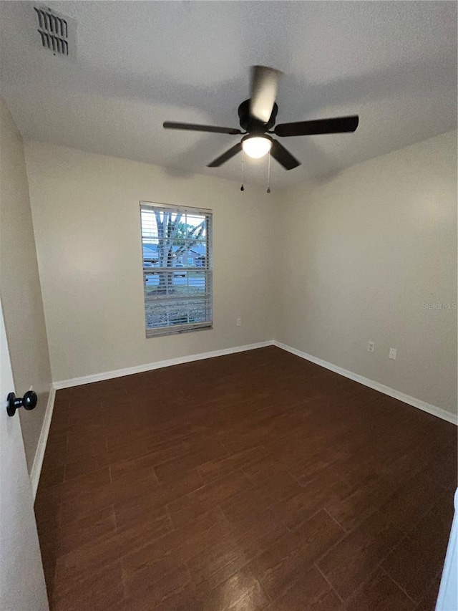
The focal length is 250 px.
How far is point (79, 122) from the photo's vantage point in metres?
2.05

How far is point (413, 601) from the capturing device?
104 cm

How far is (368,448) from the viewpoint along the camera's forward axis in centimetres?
190

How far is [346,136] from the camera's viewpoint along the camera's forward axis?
2.20 meters

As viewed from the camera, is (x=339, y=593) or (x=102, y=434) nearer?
(x=339, y=593)

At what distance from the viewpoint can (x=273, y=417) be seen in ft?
7.41

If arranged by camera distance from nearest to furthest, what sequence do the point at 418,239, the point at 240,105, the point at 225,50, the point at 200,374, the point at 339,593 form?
1. the point at 339,593
2. the point at 225,50
3. the point at 240,105
4. the point at 418,239
5. the point at 200,374

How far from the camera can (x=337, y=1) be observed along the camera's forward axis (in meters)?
1.12

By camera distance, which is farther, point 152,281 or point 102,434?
point 152,281

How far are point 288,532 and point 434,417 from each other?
187cm

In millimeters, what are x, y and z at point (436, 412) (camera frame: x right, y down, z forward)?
(1940, 1002, 2318)

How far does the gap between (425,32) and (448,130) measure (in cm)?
123

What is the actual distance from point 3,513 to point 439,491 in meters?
2.17

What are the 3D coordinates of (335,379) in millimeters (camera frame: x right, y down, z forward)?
(1297, 894, 3012)

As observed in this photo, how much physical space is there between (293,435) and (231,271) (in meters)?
2.30

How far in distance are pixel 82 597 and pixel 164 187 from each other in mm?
3323

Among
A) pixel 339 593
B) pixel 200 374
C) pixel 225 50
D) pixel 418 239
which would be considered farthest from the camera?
pixel 200 374

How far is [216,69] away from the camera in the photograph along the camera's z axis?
149 cm

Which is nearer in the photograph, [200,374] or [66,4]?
[66,4]

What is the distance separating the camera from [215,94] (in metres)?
1.71

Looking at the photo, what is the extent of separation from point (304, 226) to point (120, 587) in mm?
3702

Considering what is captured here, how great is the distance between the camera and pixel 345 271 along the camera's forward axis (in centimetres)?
303

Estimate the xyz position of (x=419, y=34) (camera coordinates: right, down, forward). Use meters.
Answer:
(0.97, -1.37, 1.26)
